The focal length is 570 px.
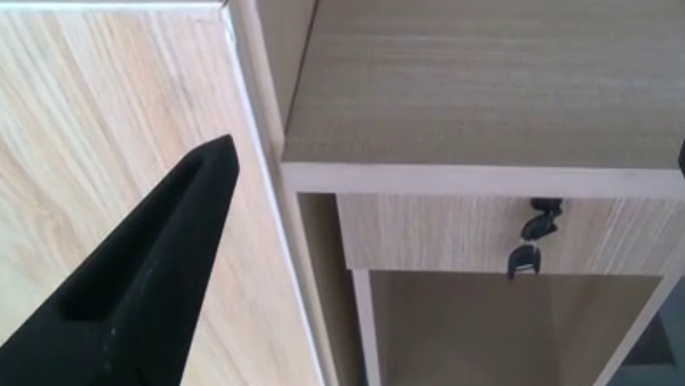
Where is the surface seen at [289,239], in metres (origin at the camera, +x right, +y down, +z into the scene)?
(-0.037, 0.034, 0.426)

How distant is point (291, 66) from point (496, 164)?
0.153 m

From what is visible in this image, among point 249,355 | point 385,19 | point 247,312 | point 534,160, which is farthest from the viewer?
point 249,355

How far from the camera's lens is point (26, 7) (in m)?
0.288

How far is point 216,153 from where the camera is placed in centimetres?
12.3

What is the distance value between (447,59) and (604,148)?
0.130 m

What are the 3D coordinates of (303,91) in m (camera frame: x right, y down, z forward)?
(-0.026, -0.071, 0.400)

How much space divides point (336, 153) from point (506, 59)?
0.151m

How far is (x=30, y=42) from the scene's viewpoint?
0.303 metres

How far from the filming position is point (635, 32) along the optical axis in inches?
16.52

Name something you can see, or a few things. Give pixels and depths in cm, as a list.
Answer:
- drawer [538,230]: 37.6 cm

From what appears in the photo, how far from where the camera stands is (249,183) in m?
0.378

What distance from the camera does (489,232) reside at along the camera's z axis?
1.369ft

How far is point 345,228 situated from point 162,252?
1.098ft

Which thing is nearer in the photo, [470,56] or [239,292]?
[470,56]

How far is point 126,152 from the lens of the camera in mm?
362

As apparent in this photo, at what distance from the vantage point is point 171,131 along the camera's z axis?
34.5 centimetres

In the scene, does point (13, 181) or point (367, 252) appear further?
point (367, 252)
